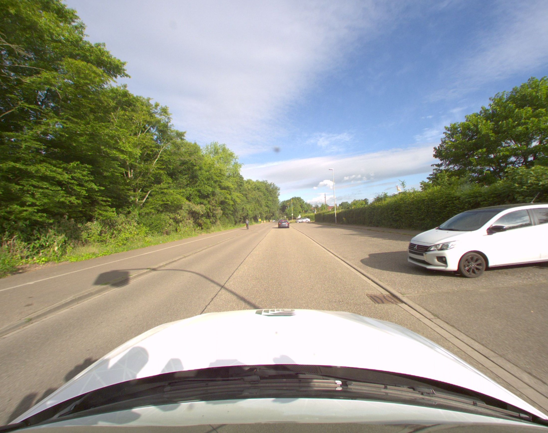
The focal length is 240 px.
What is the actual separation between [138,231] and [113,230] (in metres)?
1.50

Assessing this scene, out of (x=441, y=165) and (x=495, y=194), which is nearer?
(x=495, y=194)

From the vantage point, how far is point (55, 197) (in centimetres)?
1010

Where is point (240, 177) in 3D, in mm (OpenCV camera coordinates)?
(-8978, -10269, 64239)

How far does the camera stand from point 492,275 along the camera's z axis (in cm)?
531

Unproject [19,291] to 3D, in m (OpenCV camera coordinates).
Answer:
(-5.91, 1.72, 5.53)

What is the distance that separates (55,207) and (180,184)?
18.4m

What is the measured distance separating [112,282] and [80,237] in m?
7.59

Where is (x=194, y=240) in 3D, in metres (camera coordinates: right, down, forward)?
(-6.81, 1.99, 20.48)

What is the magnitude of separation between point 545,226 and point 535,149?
1502cm

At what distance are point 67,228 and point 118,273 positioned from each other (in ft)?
21.0

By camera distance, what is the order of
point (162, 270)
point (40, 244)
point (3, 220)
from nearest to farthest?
point (162, 270) < point (3, 220) < point (40, 244)

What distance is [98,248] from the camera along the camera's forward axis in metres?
12.1

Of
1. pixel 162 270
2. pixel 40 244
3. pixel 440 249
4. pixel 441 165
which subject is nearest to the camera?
pixel 440 249

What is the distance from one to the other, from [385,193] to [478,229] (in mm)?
17784

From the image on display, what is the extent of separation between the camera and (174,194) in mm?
22020

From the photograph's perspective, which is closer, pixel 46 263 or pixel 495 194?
pixel 46 263

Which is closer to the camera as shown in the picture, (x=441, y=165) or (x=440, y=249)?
(x=440, y=249)

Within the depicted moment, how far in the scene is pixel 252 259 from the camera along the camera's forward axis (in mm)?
9026

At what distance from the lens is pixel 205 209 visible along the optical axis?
30.2 meters

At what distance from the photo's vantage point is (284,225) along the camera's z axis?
38.7 m

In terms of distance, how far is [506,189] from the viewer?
921cm

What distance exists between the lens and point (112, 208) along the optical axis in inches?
566
